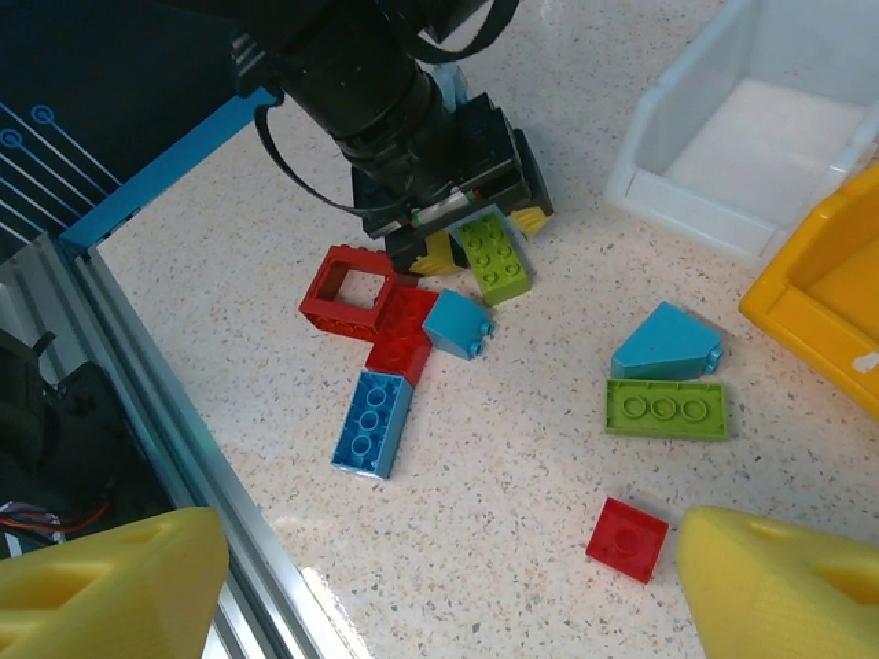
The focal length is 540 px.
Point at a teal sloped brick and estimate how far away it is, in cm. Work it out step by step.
Pixel: (666, 343)
Edge pixels: (666, 379), (668, 303)
Apparent size = √((668 - 666)² + (379 - 303)²) = 76 px
Physical size ≈ 4.3 cm
Distance = focal length · physical size / apparent size = 540 · 4.3 / 76 = 30.6 cm
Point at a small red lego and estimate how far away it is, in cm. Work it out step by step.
Pixel: (629, 540)
Edge pixels: (615, 570), (640, 511)
Apparent size = √((640 - 615)² + (570 - 511)²) = 64 px
Physical size ≈ 3.2 cm
Distance = focal length · physical size / apparent size = 540 · 3.2 / 64 = 27.0 cm
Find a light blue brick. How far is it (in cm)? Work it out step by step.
Pixel: (458, 323)
Edge pixels: (430, 311), (484, 338)
Apparent size = √((484 - 430)² + (338 - 311)²) = 60 px
Physical size ≈ 4.1 cm
Distance = focal length · physical size / apparent size = 540 · 4.1 / 60 = 36.9 cm
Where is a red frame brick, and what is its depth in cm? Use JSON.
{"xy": [350, 288], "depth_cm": 41.8}
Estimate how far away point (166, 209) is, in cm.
53.1
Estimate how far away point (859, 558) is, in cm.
7.0
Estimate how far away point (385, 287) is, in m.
0.371
